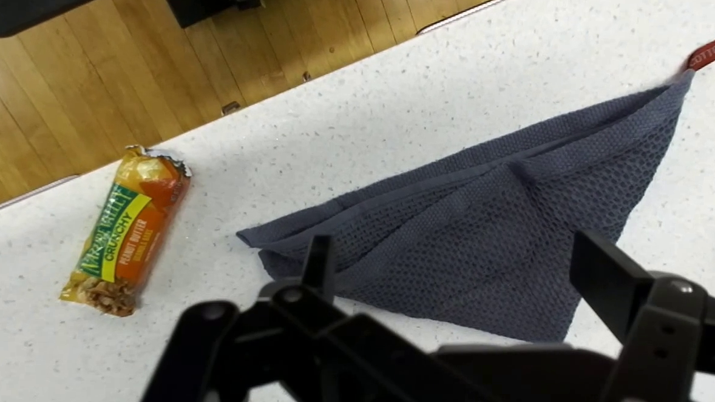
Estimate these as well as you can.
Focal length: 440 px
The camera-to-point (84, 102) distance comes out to 111.5 cm.
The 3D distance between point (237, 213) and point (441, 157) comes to 15.3 cm.
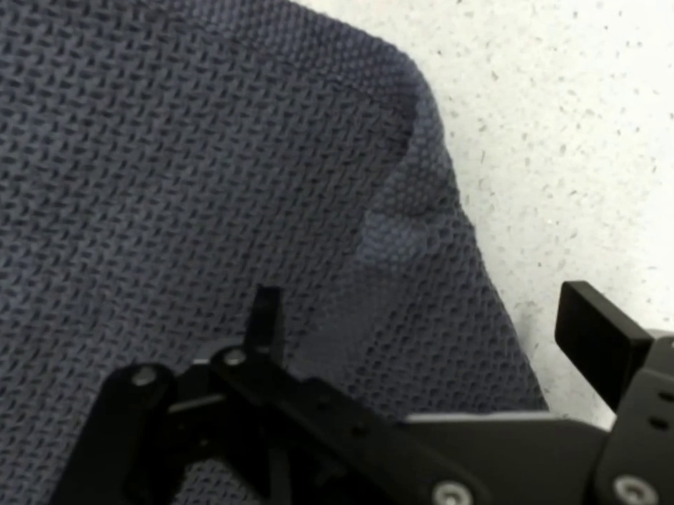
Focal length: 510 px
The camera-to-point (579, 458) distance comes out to 8.4 cm.
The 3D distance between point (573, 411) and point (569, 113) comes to 11.8 cm.
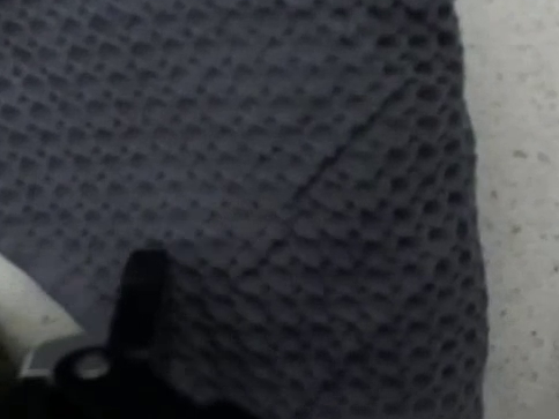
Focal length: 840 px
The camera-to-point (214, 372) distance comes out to 16.8 cm.
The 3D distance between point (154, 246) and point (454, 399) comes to 6.5 cm.
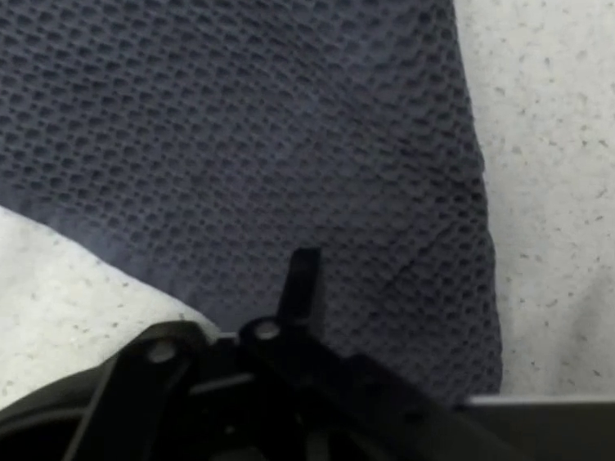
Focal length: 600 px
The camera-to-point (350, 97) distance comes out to 15.4 cm.
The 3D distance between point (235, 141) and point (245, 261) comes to 3.8 cm.
